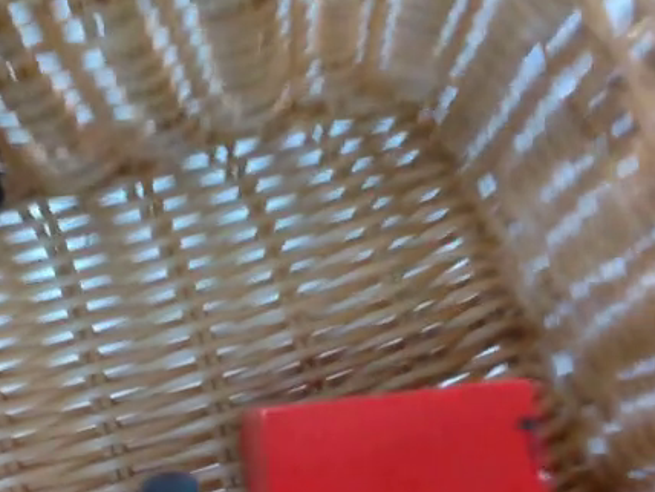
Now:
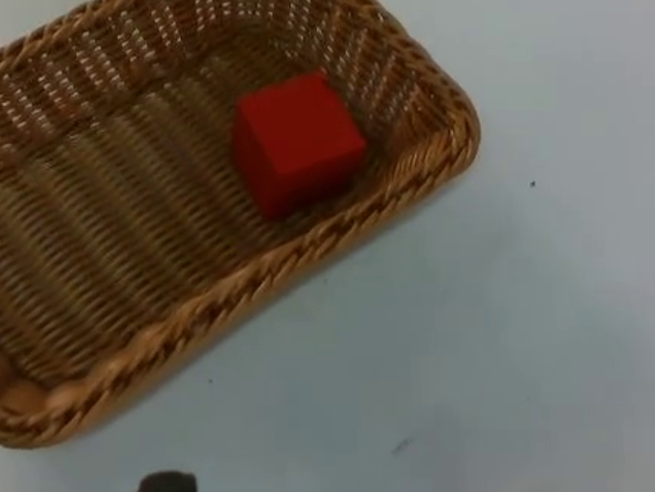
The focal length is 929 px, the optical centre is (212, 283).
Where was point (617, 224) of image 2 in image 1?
out of view
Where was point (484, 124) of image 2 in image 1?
out of view
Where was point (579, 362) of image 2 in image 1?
out of view
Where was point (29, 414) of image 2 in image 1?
out of view
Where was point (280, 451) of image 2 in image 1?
out of view
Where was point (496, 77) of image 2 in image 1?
out of view
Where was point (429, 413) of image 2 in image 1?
out of view
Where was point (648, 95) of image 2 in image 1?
out of view
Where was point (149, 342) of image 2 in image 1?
out of view
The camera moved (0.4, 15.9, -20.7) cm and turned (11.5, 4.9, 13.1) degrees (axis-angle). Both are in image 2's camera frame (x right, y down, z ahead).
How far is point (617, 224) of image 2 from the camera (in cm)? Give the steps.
Match in image 1: out of view, so can't triangulate
Depth ~ 52.0 cm
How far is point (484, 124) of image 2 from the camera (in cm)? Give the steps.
Match in image 1: out of view, so can't triangulate
Depth ~ 54.8 cm
